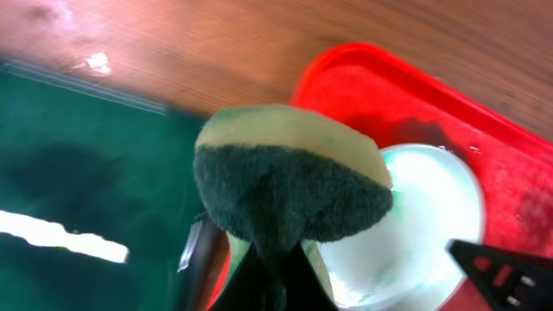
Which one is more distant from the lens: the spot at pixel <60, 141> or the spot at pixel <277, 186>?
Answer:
spot at pixel <60, 141>
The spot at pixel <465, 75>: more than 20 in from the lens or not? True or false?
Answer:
false
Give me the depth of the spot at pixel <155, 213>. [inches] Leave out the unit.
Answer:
8.4
